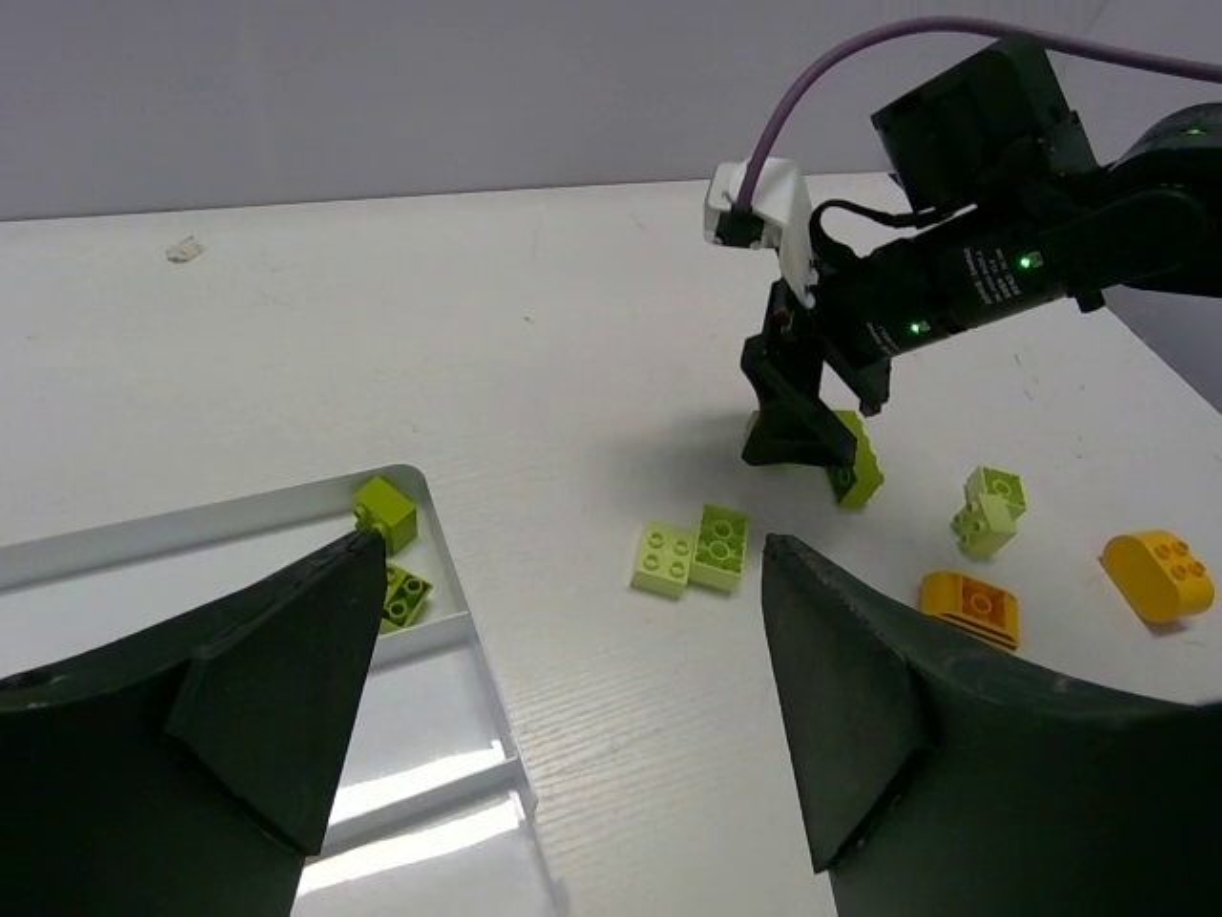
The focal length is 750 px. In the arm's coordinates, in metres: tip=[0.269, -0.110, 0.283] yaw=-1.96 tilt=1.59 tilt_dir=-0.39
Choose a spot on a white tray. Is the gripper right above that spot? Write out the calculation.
White tray: at (430, 835)
Spot straight below the gripper: (477, 863)
Gap right in the picture ≈ -0.023 m
Gap up in the picture ≈ 0.012 m
Picture right, in the arm's axes = (cos(yaw), sin(yaw)) = (cos(-1.96), sin(-1.96)) = (-0.379, -0.925)
Picture up, in the arm's axes = (-sin(yaw), cos(yaw)) = (0.925, -0.379)
Move = gap right × picture right + gap up × picture up = -0.023 × (-0.379, -0.925) + 0.012 × (0.925, -0.379) = (0.020, 0.017) m
Goal = tip + move = (0.269, -0.110) + (0.020, 0.017) = (0.289, -0.093) m
Length of the move = √(0.020² + 0.017²) = 0.026 m
Lined up (within 0.02 m)? 0.026 ≥ 0.02, so no
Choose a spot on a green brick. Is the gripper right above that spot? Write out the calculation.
Green brick: at (718, 562)
Spot straight below the gripper: (477, 863)
Gap right in the picture ≈ 0.127 m
Gap up in the picture ≈ 0.169 m
Picture right, in the arm's axes = (cos(yaw), sin(yaw)) = (cos(-1.96), sin(-1.96)) = (-0.379, -0.925)
Picture up, in the arm's axes = (-sin(yaw), cos(yaw)) = (0.925, -0.379)
Move = gap right × picture right + gap up × picture up = 0.127 × (-0.379, -0.925) + 0.169 × (0.925, -0.379) = (0.108, -0.182) m
Goal = tip + move = (0.269, -0.110) + (0.108, -0.182) = (0.377, -0.292) m
Length of the move = √(0.108² + (-0.182)²) = 0.212 m
Lined up (within 0.02 m)? 0.212 ≥ 0.02, so no
